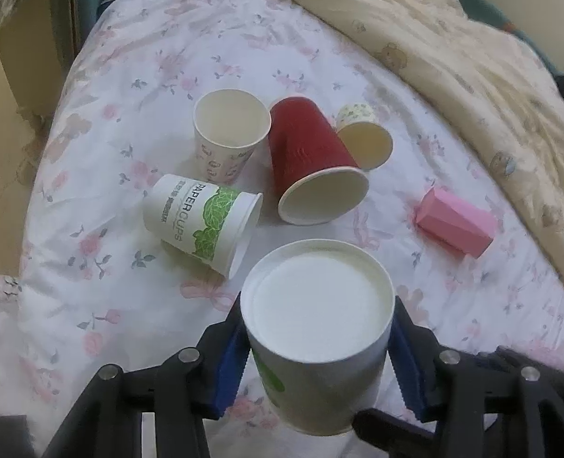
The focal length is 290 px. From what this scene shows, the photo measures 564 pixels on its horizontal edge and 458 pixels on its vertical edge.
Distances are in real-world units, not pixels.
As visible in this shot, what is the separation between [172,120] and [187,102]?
35 mm

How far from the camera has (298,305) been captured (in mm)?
93

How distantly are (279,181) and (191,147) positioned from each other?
11.0cm

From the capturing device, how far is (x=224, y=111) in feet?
0.767

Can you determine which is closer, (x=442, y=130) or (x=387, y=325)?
(x=387, y=325)

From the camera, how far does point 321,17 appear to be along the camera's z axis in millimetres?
490

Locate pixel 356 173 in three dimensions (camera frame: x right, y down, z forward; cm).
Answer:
(6.3, -4.8, 23.6)

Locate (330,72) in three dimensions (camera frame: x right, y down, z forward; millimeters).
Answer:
(75, -262, 423)

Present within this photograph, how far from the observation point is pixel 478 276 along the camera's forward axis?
0.321 metres

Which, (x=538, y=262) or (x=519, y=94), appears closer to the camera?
(x=538, y=262)

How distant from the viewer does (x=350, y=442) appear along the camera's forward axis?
0.194m

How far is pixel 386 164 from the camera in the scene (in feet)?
1.198

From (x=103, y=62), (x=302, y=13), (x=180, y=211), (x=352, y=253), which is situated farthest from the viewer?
(x=302, y=13)

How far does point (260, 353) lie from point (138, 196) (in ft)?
0.701

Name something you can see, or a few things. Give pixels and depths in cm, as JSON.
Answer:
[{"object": "green-print paper cup", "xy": [200, 223], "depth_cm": 20.0}, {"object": "white cup", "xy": [228, 135], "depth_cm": 22.8}, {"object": "flowered sheet", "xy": [140, 83], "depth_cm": 29.8}, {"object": "small cream cup", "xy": [364, 135], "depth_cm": 29.8}, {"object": "red cup", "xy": [312, 167], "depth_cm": 22.9}, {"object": "beige blanket", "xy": [480, 51], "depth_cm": 57.1}]

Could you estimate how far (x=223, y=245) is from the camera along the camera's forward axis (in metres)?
0.199

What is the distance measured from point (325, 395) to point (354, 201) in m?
0.215

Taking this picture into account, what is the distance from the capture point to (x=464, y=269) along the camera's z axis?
323 millimetres
